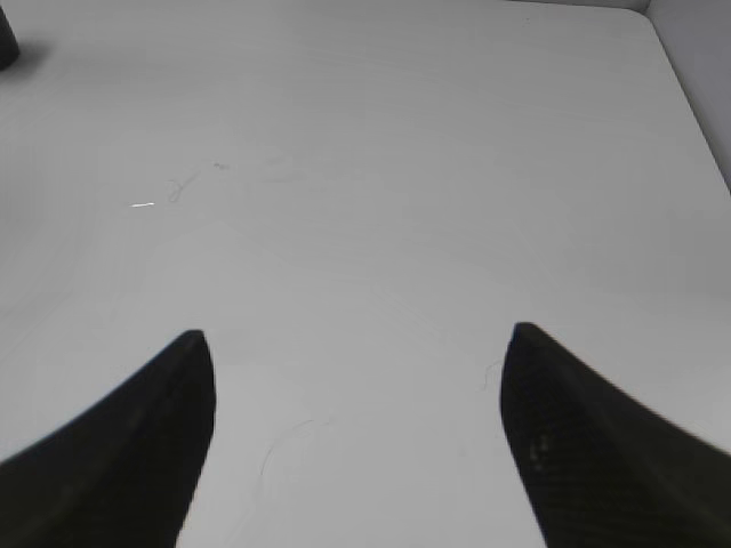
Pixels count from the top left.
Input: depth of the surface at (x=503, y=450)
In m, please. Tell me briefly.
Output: Along the camera's viewing axis, the surface at (x=503, y=450) is 0.312 m out.
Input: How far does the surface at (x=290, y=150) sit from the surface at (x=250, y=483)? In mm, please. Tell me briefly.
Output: From the surface at (x=250, y=483) to the surface at (x=290, y=150) it is 259 mm.
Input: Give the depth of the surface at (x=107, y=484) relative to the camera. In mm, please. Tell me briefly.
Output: From the lens, the surface at (x=107, y=484) is about 72 mm away.
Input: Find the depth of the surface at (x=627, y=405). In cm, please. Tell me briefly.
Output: In camera coordinates, the surface at (x=627, y=405) has a depth of 8.8 cm.
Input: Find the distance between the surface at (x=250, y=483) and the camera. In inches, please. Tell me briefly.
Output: The camera is separated from the surface at (x=250, y=483) by 11.6 in.
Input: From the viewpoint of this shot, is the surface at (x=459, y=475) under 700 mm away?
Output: Yes.
